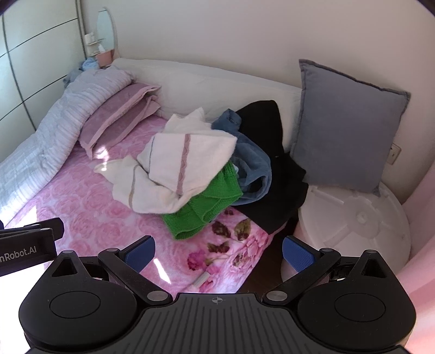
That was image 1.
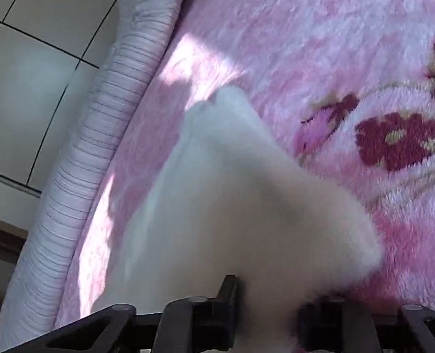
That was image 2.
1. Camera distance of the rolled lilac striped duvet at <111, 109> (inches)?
28.0 in
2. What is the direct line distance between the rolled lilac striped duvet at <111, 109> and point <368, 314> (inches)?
28.1 in
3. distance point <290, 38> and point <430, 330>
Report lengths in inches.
9.3 in
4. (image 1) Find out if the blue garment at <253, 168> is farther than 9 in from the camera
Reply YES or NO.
YES
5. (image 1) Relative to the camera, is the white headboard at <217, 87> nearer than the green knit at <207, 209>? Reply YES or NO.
NO
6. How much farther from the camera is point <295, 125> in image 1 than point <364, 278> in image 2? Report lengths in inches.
20.5 in
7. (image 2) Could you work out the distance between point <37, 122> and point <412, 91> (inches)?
74.1 in
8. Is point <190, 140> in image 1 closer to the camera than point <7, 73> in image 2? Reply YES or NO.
YES
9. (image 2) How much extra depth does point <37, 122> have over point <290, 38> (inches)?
55.5 in
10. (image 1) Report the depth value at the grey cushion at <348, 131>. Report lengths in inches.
20.1 in
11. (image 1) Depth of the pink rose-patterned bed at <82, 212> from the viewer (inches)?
24.2 in
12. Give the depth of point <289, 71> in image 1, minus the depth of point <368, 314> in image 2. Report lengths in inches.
23.4 in
